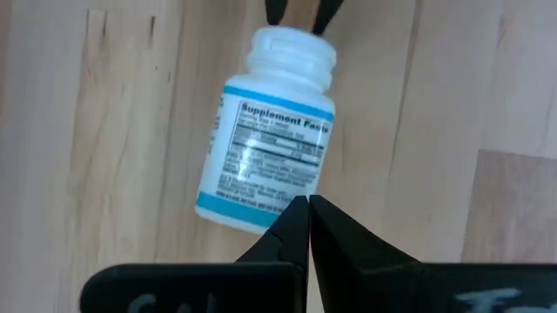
Question: depth from camera for the spot at pixel (124, 213)
Answer: 15.8 centimetres

Question: In this picture, how far from the camera is the spot at pixel (308, 77)?
Answer: 11.1 centimetres

Question: From where this photo was taken, how far away is the spot at pixel (389, 12)?
Answer: 14.7 centimetres

